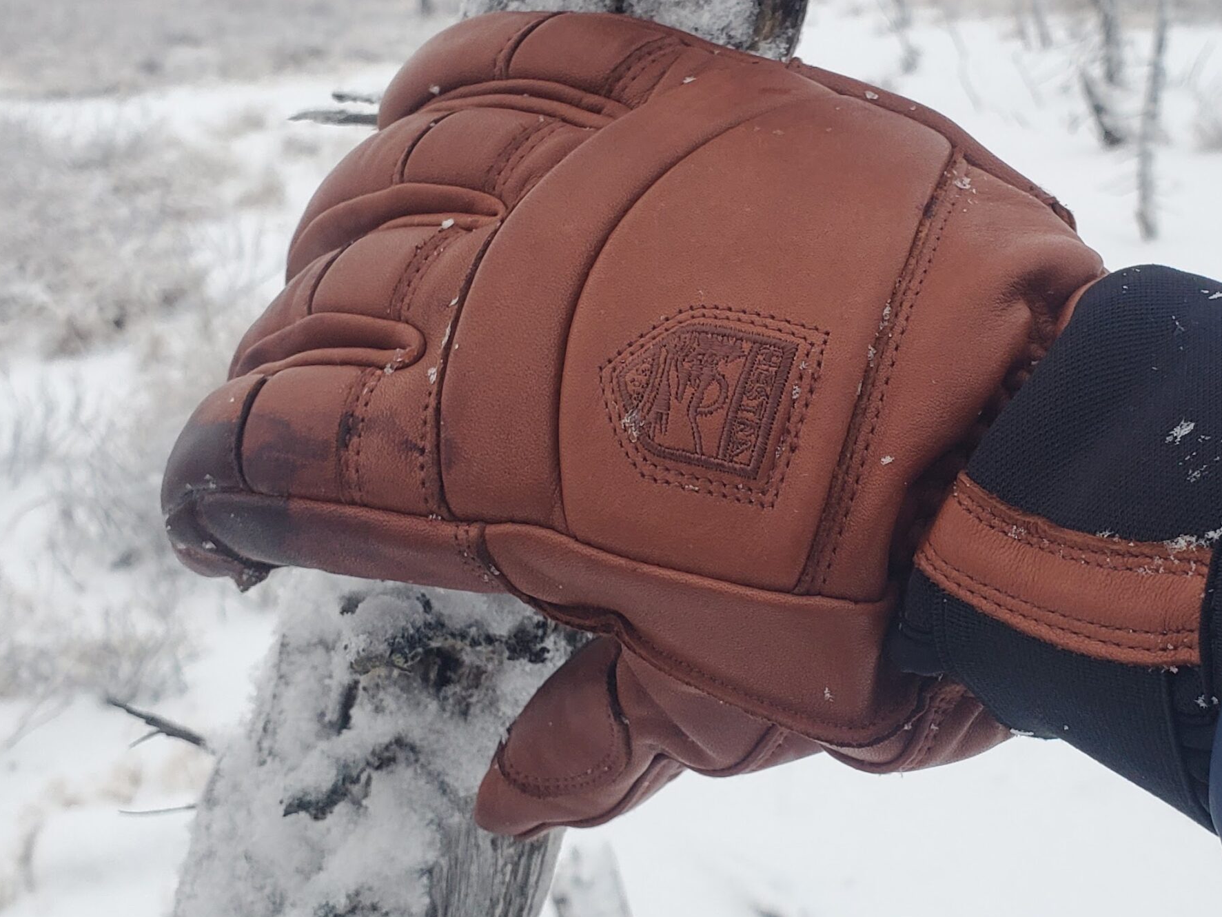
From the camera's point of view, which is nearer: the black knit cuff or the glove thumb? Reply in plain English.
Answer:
The black knit cuff is nearer.
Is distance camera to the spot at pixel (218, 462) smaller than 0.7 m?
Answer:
yes
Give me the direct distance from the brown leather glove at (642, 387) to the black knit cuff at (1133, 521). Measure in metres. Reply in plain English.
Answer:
About 0.106 m, straight-line.
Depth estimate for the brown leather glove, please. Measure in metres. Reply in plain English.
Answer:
That's 0.267 m.
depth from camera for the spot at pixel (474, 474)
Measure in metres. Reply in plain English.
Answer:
Looks like 0.275 m.
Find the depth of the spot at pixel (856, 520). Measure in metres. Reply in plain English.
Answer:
Close to 0.257 m.
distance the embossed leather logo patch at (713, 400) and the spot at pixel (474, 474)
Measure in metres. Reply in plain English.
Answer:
My estimate is 0.058 m.
